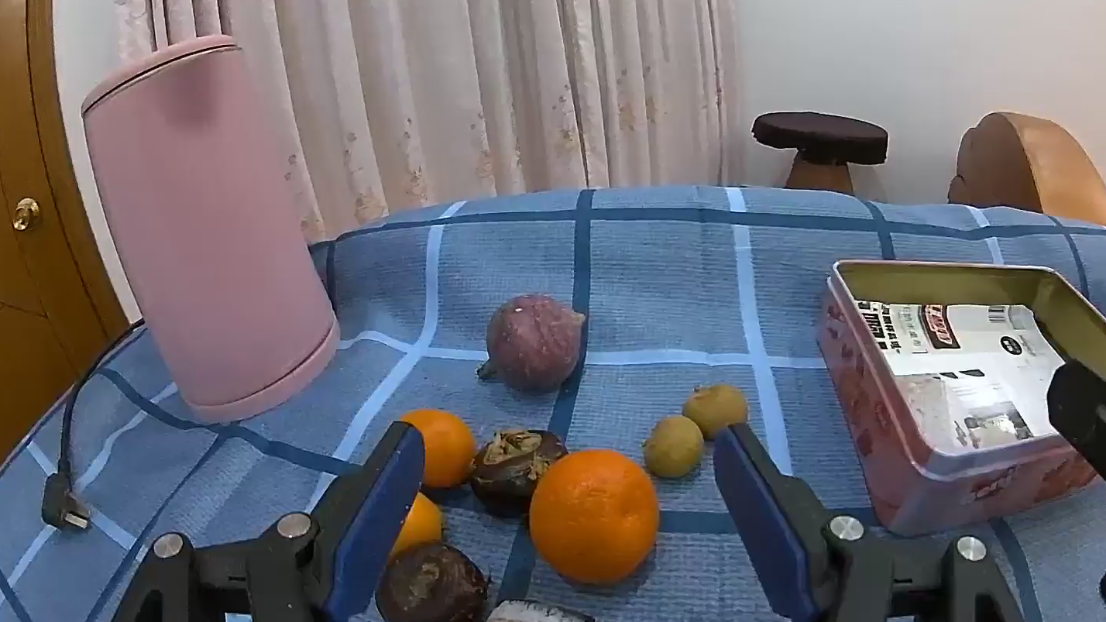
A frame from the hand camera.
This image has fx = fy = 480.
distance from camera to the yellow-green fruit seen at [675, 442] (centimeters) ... 18.5
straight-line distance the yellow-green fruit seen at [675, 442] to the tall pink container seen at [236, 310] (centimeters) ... 24.8
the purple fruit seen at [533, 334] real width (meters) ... 0.047
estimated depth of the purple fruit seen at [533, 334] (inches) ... 9.0
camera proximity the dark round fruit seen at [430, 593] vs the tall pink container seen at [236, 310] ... dark round fruit
